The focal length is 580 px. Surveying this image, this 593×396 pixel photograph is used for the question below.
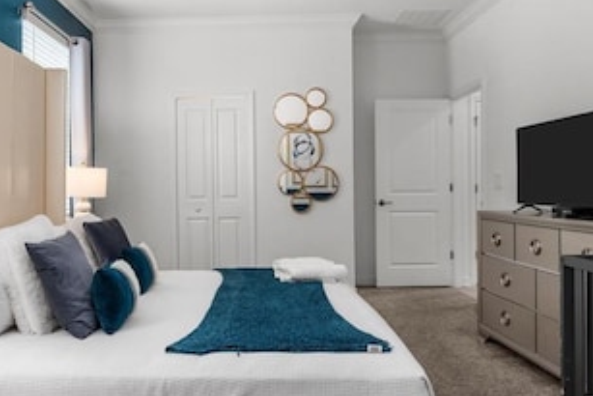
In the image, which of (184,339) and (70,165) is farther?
(70,165)

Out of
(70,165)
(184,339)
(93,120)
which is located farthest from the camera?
(93,120)

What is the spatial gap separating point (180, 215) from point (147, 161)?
0.59 metres

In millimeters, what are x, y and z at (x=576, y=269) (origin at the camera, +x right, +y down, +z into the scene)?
(984, 252, 2178)

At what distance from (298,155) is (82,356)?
3658 mm

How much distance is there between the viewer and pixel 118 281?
2024 mm

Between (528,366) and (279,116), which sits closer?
(528,366)

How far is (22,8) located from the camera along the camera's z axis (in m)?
3.51

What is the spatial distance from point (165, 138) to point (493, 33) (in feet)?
9.57

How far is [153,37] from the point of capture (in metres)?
5.21

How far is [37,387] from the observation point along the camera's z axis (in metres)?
1.65

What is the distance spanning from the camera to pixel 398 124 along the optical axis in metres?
5.81

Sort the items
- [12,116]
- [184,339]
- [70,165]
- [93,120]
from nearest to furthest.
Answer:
1. [184,339]
2. [12,116]
3. [70,165]
4. [93,120]

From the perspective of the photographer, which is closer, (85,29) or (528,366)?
(528,366)

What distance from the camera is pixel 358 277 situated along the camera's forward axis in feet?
19.2

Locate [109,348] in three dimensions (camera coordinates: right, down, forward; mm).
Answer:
(-607, 484, 1823)

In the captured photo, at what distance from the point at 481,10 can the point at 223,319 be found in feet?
12.7

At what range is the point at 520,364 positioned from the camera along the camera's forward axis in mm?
3493

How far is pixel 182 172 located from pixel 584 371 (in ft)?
12.5

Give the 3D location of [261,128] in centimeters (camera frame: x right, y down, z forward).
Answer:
(-34, -64, 528)

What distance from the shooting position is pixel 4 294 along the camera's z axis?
1.97 meters

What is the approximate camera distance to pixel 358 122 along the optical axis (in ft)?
19.3

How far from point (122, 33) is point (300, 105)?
1766 mm
